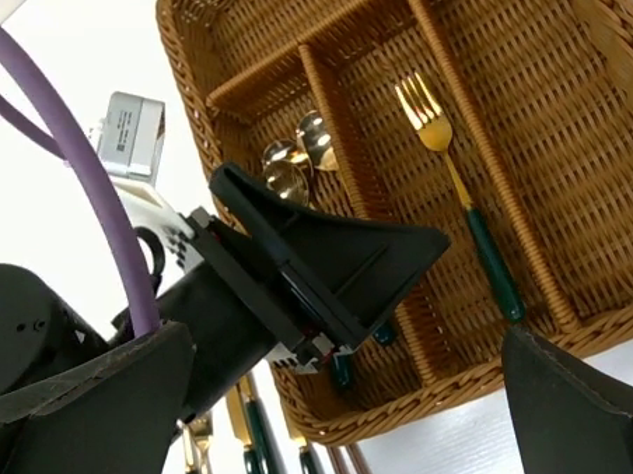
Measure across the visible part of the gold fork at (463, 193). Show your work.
Physical size ≈ 19.3 cm
Endpoints: (408, 76), (523, 318)
Size in the image = √((523 − 408)² + (318 − 76)²) = 268 px
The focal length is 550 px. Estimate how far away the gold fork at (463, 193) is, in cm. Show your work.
Distance = focal length × physical size / size in the image = 550 × 19.3 / 268 = 39.6 cm
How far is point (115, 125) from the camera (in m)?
0.247
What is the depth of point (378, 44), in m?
0.414
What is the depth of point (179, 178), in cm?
49.8
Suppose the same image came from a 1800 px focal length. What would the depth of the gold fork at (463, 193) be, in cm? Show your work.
Distance = focal length × physical size / size in the image = 1800 × 19.3 / 268 = 129.6 cm
